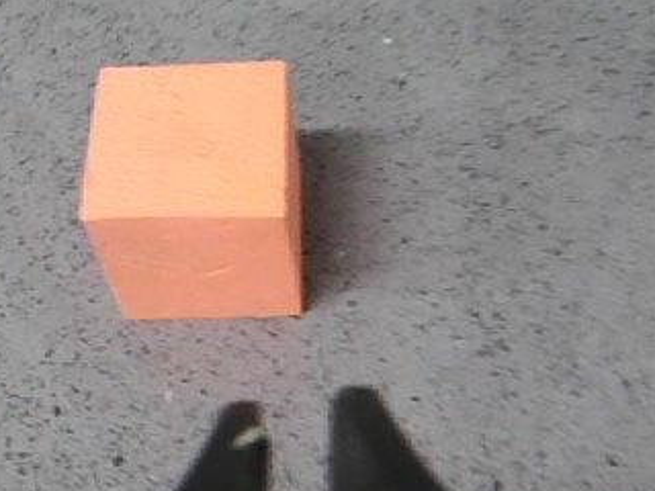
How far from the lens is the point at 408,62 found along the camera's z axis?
0.40m

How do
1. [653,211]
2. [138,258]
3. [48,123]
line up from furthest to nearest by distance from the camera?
[48,123] > [653,211] > [138,258]

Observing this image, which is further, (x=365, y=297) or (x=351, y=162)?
(x=351, y=162)

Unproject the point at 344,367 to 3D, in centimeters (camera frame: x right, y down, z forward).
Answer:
(0.6, 3.9, 32.9)

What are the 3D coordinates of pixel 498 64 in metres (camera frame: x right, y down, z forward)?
(0.067, -0.071, 0.394)

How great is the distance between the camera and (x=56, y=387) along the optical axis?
1.076 feet

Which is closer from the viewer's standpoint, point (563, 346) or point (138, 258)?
point (138, 258)

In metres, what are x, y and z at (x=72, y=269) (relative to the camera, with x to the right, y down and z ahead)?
(-0.089, 0.008, 0.352)

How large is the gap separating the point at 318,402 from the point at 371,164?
95 mm

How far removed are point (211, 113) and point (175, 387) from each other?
0.09m

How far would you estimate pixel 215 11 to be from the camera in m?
0.42

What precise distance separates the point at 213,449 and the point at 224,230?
12.8 centimetres

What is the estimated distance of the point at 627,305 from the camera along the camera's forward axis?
0.34m

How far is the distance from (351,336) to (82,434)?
91 millimetres

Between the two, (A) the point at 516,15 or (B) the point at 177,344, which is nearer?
(B) the point at 177,344

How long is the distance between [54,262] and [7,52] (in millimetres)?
107

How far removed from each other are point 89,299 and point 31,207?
1.85 inches

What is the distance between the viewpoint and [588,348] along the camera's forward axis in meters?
0.33

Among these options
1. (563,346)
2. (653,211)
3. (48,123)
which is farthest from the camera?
(48,123)

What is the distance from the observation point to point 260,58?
40.1 cm

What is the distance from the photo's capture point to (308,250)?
353 millimetres

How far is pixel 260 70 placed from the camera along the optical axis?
317 mm

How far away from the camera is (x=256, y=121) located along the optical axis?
305mm
